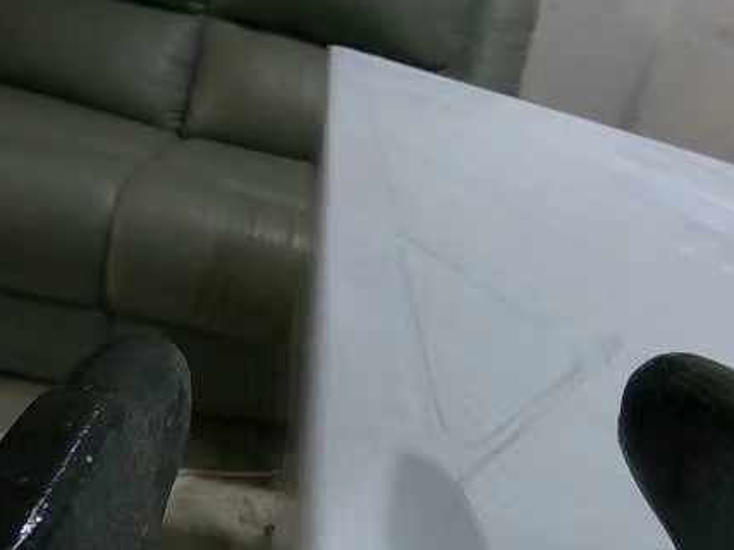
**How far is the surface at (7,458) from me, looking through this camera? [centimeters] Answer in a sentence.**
In this image, the depth of the surface at (7,458) is roughly 6.6 cm.

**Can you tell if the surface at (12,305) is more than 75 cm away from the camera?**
yes

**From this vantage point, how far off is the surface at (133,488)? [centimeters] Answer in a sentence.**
The surface at (133,488) sits 7.8 cm from the camera.

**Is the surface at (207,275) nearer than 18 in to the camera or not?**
no

